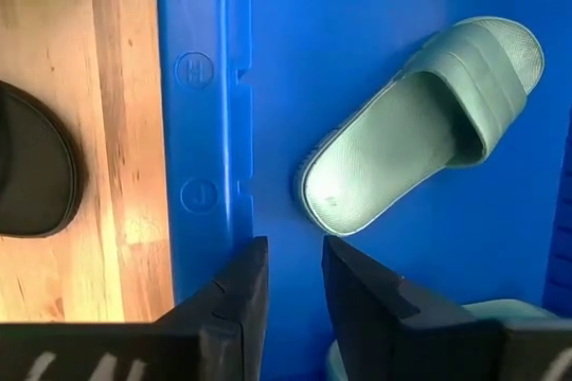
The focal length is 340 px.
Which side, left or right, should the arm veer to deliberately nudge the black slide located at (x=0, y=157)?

Left.

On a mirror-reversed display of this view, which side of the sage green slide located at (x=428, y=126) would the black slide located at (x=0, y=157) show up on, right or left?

Right.

